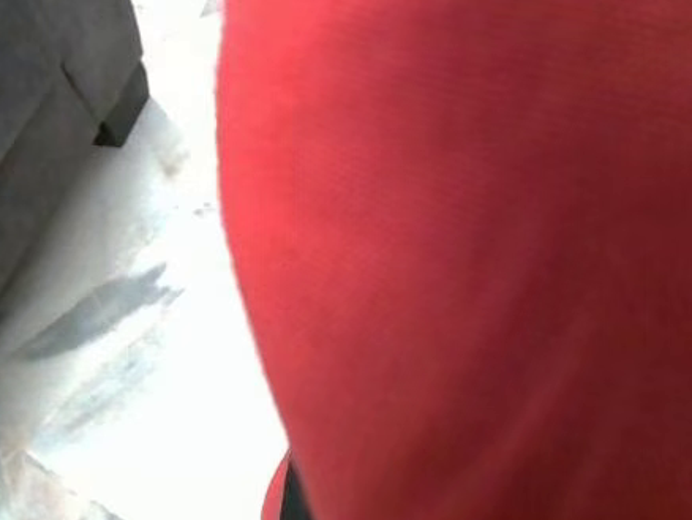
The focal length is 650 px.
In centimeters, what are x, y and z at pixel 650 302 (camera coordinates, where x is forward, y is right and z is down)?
(6.8, 3.3, 0.5)

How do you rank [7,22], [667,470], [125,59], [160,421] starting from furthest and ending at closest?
1. [125,59]
2. [160,421]
3. [7,22]
4. [667,470]

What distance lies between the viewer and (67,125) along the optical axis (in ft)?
2.93

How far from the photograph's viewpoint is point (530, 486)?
70 millimetres

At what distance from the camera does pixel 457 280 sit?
0.07 metres

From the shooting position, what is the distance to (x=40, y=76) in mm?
798

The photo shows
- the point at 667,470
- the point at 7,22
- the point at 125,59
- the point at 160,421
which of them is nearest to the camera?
the point at 667,470

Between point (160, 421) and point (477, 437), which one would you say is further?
point (160, 421)

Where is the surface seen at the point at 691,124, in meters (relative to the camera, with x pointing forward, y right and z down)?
(0.065, 0.036, -0.014)

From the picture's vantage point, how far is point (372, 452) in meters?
0.07

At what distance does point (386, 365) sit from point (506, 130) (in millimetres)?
30

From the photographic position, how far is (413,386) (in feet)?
0.24

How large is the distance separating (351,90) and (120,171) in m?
1.00

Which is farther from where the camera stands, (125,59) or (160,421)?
(125,59)

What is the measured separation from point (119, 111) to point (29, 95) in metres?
0.23

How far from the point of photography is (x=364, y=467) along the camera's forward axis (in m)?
0.07

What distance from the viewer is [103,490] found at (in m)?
0.81

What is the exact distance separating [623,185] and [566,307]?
1.4 centimetres

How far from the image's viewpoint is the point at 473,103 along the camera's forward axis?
7.5cm

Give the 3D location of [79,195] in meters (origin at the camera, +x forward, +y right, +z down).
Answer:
(1.009, -0.400, -0.099)

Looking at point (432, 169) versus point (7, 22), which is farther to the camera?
point (7, 22)

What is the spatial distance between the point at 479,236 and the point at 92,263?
95.6 cm
